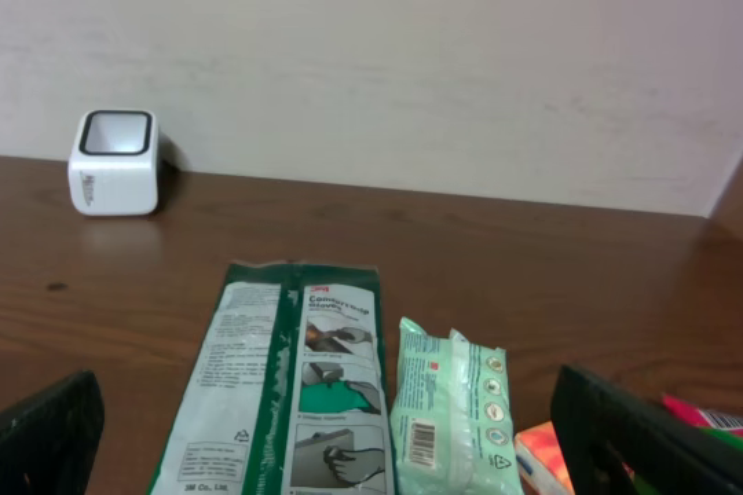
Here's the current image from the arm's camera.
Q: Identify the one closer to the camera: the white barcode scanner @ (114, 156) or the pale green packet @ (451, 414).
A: That would be the pale green packet.
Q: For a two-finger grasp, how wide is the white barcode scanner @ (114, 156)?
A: Approximately 0.089 m.
